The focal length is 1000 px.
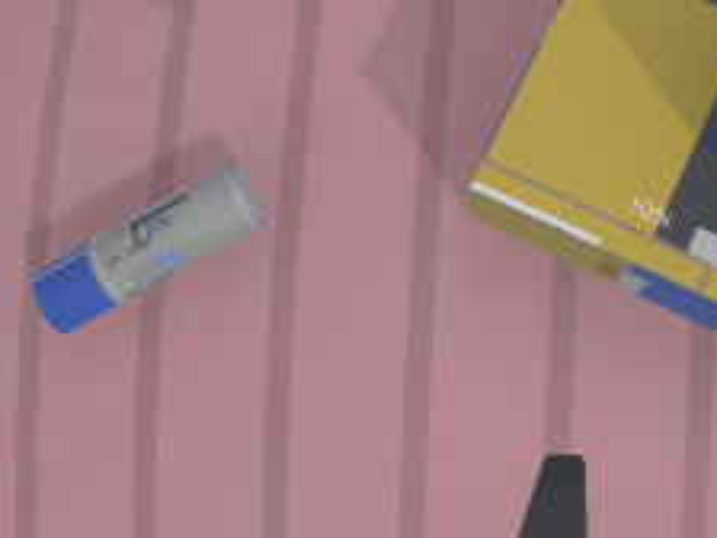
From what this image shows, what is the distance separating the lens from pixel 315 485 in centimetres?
28.9

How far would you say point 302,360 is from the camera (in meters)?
0.293

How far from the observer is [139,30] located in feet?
1.026

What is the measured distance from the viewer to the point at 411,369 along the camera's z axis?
11.35 inches

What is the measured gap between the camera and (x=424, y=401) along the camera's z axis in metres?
0.287

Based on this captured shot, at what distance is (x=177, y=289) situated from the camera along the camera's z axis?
11.86 inches

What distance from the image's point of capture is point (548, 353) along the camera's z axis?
0.928 feet

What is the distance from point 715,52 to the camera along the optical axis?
0.764 feet

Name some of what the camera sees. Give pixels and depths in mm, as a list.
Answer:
- battery (148,248): 282 mm
